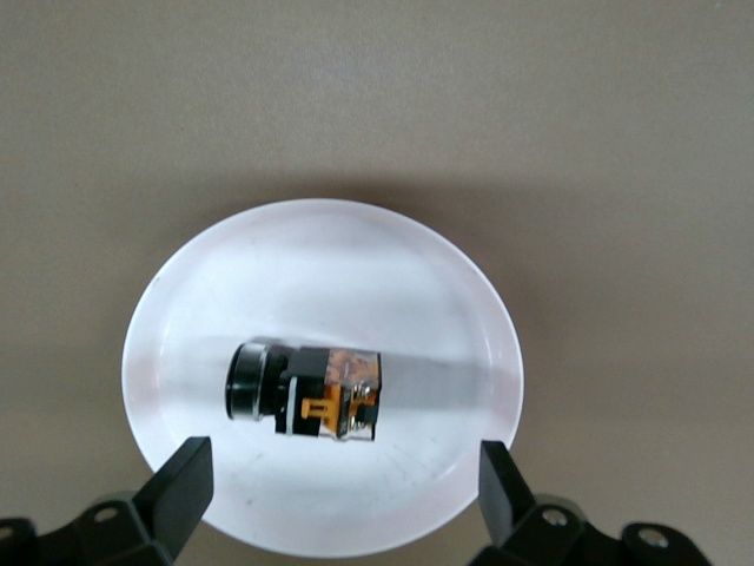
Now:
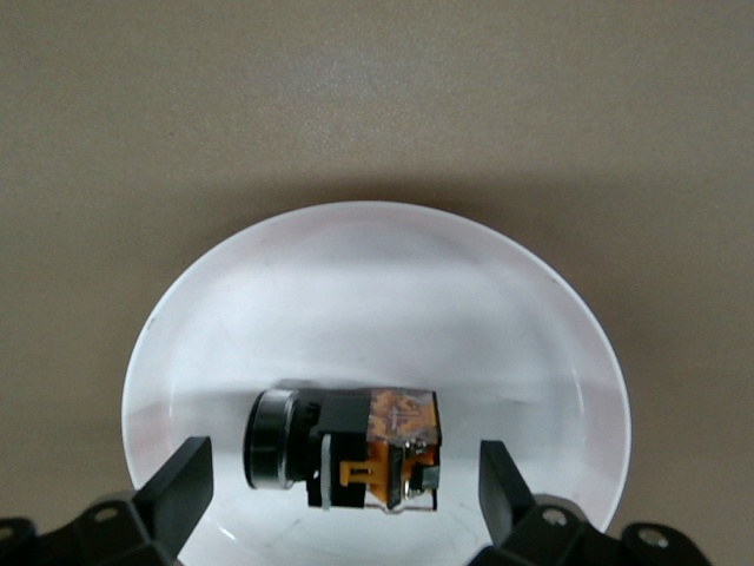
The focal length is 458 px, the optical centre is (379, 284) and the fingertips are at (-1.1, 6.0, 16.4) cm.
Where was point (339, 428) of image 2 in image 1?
[303, 373]
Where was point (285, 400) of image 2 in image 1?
[260, 352]
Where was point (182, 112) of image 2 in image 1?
[192, 112]
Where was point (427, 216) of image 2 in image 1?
[383, 215]
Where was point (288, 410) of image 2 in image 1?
[262, 360]
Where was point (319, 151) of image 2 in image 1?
[302, 155]
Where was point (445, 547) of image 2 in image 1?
[380, 480]
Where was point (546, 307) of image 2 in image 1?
[470, 293]
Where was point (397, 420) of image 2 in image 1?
[349, 371]
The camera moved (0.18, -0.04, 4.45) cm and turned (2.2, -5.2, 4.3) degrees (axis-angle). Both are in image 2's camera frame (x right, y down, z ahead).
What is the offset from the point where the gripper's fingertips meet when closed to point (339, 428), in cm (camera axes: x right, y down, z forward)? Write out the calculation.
Match in image 1: (303, 373)
Lens distortion: small
Without the rotation = (303, 373) rotated by (-2.2, 5.2, -4.3) degrees = (352, 394)
Shift in y = 394 - 428 = -34 px
Pixels from centre = 394 - 284 = 110 px
Depth = (focal length * move down - pixels from centre * move ahead) / shift = (458 * (-0.04) - 110 * 4.45) / (-34) = (-18.32 - 489.5) / (-34) = -507.82 / (-34) = 14.9 cm
Right of the camera = (x - centre x) * depth / focal length = (339 - 379) * 14.9 / 458 = -1.3 cm
Down from the camera = (y - centre y) * depth / focal length = (428 - 284) * 14.9 / 458 = 4.7 cm
From the fingertips = (right, down, depth) - fingertips = (-1.3, 4.7, 14.9) - (-1.1, 6.0, 16.4) = (-0.2, -1.3, -1.5) cm
Between the fingers? maybe
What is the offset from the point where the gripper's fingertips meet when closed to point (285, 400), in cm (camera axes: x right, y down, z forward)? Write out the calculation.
Match in image 1: (260, 352)
Lens distortion: small
Without the rotation = (260, 352) rotated by (-2.2, 5.2, -4.3) degrees = (309, 376)
Shift in x = 309 - 285 = 24 px
Pixels from centre = 309 - 379 = -70 px
Depth = (focal length * move right - pixels from centre * move ahead) / shift = (458 * 0.18 - (-70) * 4.45) / 24 = (82.44 - (-311.5)) / 24 = 393.94 / 24 = 16.4 cm
Right of the camera = (x - centre x) * depth / focal length = (285 - 379) * 16.4 / 458 = -3.4 cm
Down from the camera = (y - centre y) * depth / focal length = (400 - 284) * 16.4 / 458 = 4.2 cm
From the fingertips = (right, down, depth) - fingertips = (-3.4, 4.2, 16.4) - (-1.1, 6.0, 16.4) = (-2.3, -1.8, 0.0) cm
Between the fingers? no
